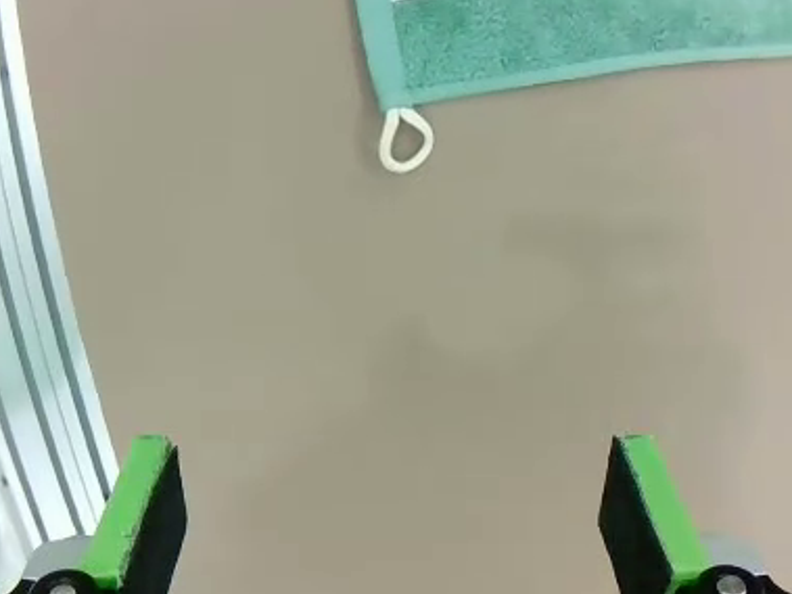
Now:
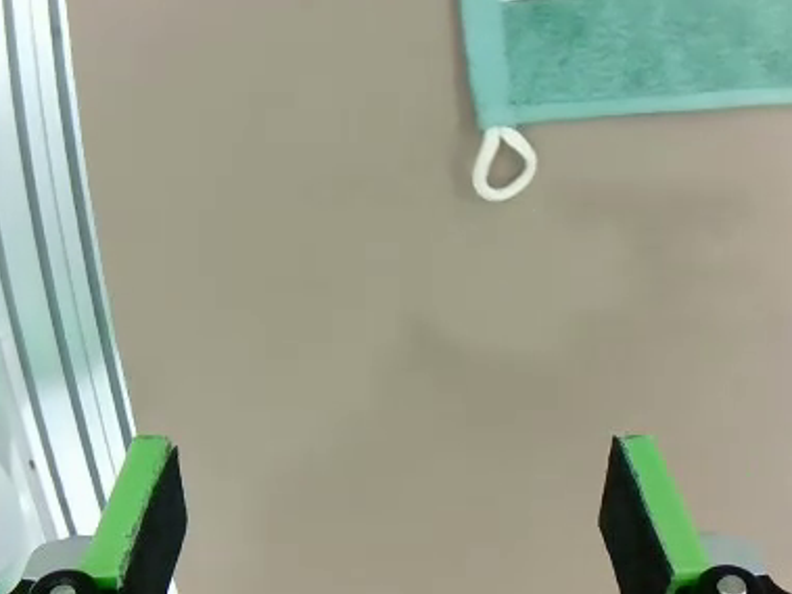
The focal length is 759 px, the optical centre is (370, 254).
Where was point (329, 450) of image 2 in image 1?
[278, 414]
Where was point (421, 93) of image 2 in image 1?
[328, 85]
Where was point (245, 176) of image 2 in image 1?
[183, 170]
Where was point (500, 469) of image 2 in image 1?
[435, 419]
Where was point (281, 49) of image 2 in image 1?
[205, 58]
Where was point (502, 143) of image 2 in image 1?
[402, 121]
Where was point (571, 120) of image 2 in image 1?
[461, 97]
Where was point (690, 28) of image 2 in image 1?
[559, 8]
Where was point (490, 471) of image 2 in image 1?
[426, 422]
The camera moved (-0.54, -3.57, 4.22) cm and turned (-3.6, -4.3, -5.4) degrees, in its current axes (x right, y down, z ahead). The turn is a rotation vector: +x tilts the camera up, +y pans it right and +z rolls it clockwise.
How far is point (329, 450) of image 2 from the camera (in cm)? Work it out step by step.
Match in image 1: (278, 414)
Lens distortion: small
Corrected for the turn = (278, 414) rotated by (3.6, 4.3, 5.4) degrees = (324, 357)
Parallax in y = 357 - 450 = -93 px
Pixels from centre = 357 - 254 = 103 px
Depth = (focal length × move down - pixels from centre × move ahead) / parallax = (759 × (-3.57) - 103 × 4.22) / (-93) = (-2709.63 - 434.66) / (-93) = -3144.29 / (-93) = 33.8 cm
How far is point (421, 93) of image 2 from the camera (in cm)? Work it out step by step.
Match in image 1: (328, 85)
Lens distortion: small
Corrected for the turn = (328, 85) rotated by (3.6, 4.3, 5.4) degrees = (403, 34)
Parallax in y = 34 - 93 = -59 px
Pixels from centre = 34 - 254 = -220 px
Depth = (focal length × move down - pixels from centre × move ahead) / parallax = (759 × (-3.57) - (-220) × 4.22) / (-59) = (-2709.63 - (-928.4)) / (-59) = -1781.23 / (-59) = 30.2 cm
